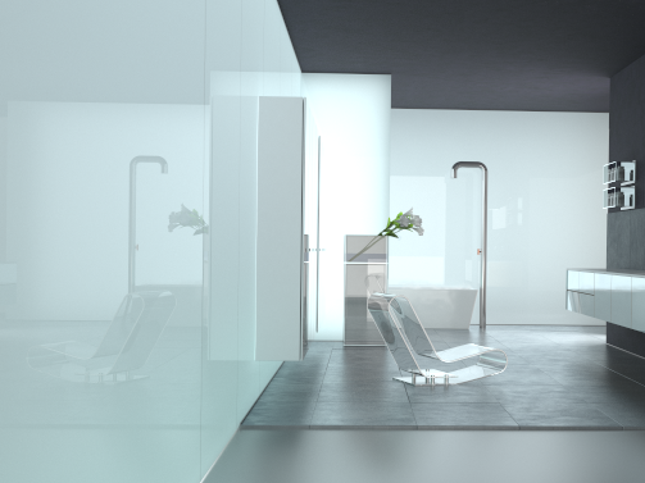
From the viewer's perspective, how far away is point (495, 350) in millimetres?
11176

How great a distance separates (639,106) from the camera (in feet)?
46.5

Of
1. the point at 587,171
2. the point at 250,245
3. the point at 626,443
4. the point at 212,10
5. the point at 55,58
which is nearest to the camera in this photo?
the point at 55,58

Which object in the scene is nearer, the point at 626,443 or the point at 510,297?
the point at 626,443

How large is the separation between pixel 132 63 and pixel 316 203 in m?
7.53

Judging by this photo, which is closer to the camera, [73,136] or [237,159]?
[73,136]

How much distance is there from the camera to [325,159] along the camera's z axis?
14.6 meters

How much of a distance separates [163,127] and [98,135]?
125cm

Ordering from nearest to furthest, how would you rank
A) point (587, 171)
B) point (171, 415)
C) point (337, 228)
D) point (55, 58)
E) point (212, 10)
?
1. point (55, 58)
2. point (171, 415)
3. point (212, 10)
4. point (337, 228)
5. point (587, 171)

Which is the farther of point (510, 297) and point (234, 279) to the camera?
point (510, 297)

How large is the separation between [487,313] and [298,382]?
925 centimetres

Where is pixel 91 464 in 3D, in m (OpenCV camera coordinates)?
(-0.76, 0.74, 3.83)

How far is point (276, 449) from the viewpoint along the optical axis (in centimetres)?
752

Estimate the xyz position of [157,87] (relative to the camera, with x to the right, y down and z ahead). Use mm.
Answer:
(-701, -657, 4959)

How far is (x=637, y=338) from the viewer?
14.1m

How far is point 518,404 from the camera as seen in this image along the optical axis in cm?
955

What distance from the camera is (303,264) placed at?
958 centimetres

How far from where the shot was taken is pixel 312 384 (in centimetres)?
1088

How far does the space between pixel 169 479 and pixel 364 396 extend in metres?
4.79

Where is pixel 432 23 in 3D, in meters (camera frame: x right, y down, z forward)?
(1.21, -2.39, 12.44)

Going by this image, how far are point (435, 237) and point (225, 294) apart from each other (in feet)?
41.5

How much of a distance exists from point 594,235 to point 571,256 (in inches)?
22.2

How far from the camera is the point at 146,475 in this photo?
480 cm
